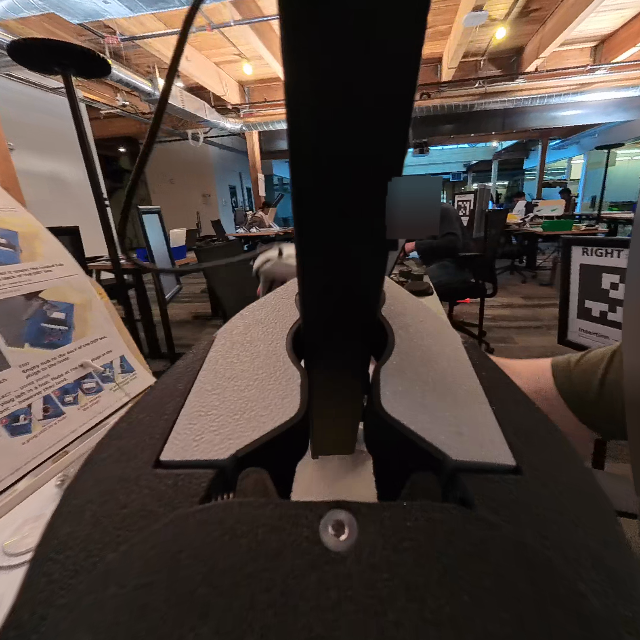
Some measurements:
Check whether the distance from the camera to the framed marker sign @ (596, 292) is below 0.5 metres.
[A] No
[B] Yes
A
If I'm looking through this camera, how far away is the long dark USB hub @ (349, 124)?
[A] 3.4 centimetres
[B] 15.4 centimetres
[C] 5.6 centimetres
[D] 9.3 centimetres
C
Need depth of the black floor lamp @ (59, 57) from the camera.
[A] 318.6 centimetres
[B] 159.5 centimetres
B
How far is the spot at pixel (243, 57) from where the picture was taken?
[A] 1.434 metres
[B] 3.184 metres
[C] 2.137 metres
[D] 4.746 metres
D
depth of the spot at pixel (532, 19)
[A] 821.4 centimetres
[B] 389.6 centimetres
B
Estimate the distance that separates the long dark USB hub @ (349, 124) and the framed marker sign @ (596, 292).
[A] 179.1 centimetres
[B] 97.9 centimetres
B
